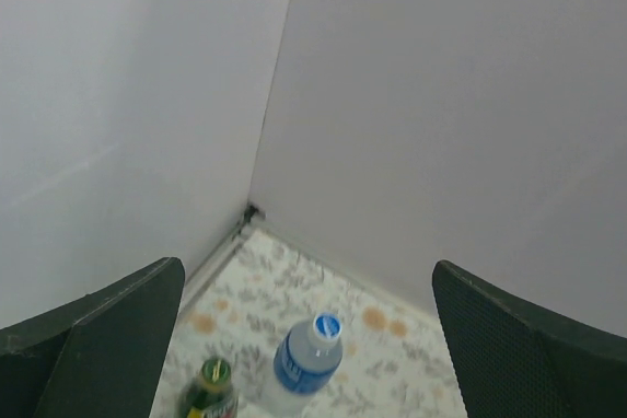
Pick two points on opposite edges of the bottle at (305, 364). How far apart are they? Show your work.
Physical size ≈ 6.1 cm
Opposite edges: (279, 347), (328, 380)
Size in pixels = sqrt((328 - 279)^2 + (380 - 347)^2) = 59 px
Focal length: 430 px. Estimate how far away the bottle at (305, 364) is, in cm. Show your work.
Distance from the camera = focal length * physical size / size in pixels = 430 * 6.1 / 59 = 44.5 cm
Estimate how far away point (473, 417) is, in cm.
11.3
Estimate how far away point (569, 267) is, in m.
0.56
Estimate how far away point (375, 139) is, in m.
0.56
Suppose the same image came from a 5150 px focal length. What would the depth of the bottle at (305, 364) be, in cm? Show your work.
Distance from the camera = focal length * physical size / size in pixels = 5150 * 6.1 / 59 = 532.5 cm
